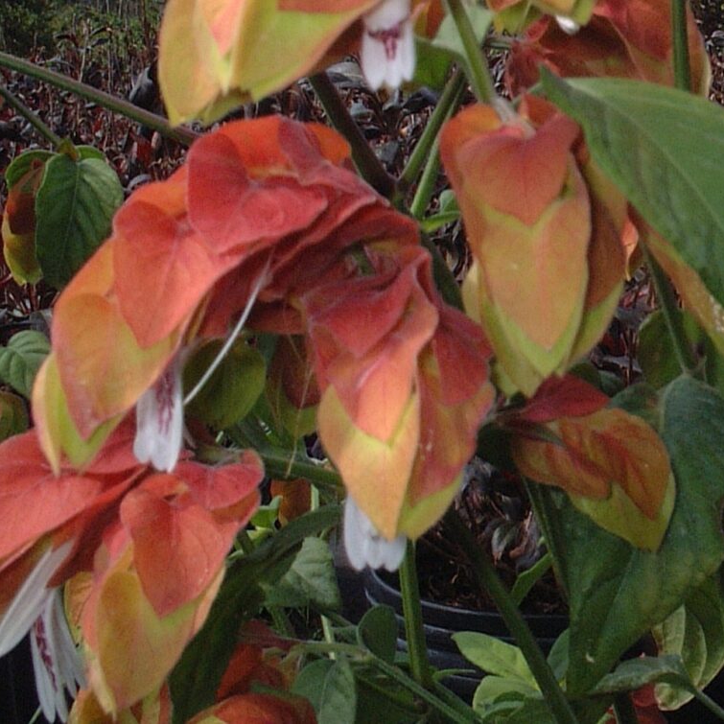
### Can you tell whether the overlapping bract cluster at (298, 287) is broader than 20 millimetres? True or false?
true

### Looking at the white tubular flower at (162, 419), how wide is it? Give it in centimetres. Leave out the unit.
0.6

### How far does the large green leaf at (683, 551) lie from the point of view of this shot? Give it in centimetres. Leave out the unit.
26.8

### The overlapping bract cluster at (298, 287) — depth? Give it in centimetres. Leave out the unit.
23.6

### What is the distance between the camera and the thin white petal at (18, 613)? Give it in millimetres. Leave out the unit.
245

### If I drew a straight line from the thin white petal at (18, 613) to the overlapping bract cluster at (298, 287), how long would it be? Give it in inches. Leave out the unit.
2.4

